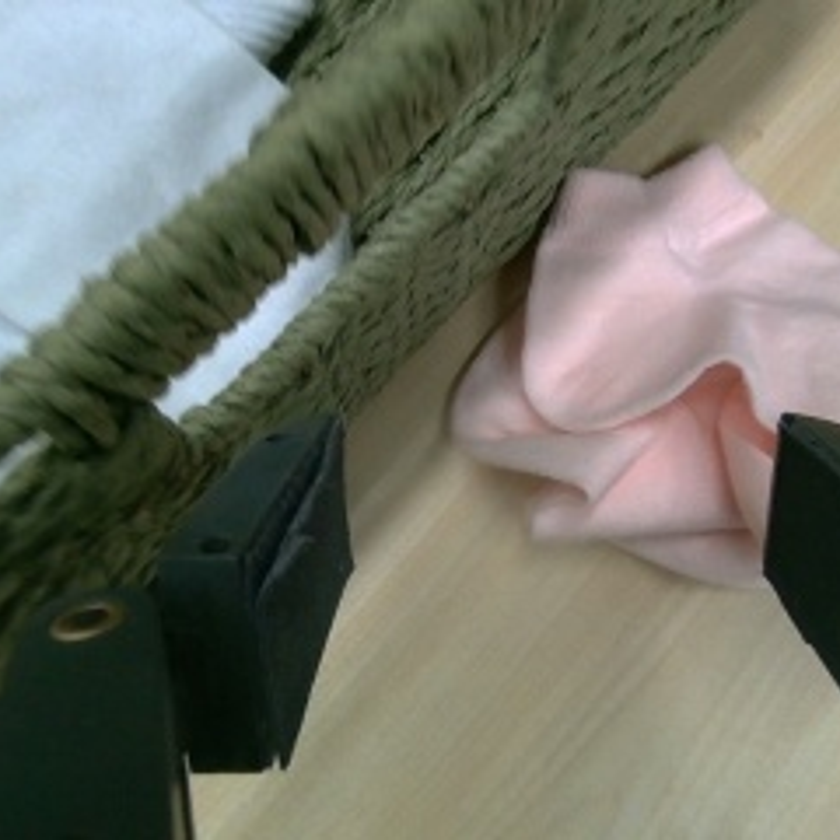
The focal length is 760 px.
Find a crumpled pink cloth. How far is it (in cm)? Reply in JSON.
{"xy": [687, 376], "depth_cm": 18.9}
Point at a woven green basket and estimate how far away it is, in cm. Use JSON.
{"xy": [267, 225], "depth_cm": 7.6}
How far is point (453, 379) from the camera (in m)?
0.196
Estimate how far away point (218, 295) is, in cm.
7.6
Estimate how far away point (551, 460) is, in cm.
19.4
